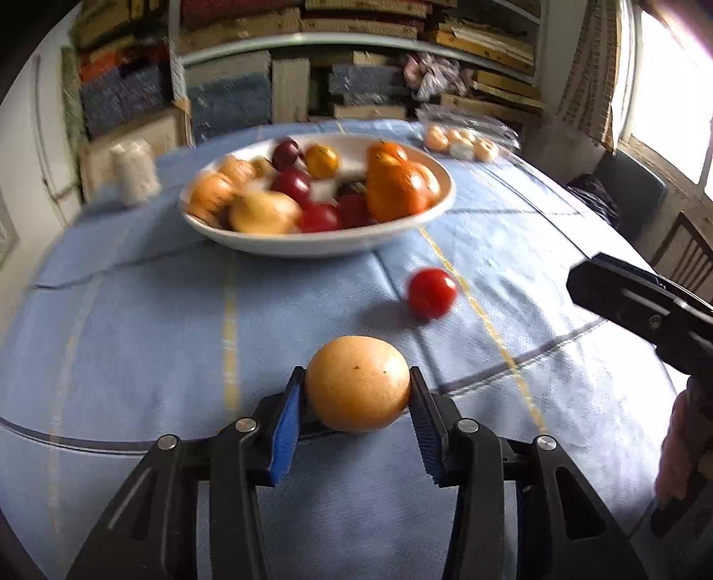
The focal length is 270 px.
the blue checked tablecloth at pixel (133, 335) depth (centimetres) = 14.4
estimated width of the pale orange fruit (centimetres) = 4.2
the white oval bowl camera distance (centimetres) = 16.2
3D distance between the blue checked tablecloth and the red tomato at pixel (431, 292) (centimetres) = 20.1
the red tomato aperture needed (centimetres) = 3.0
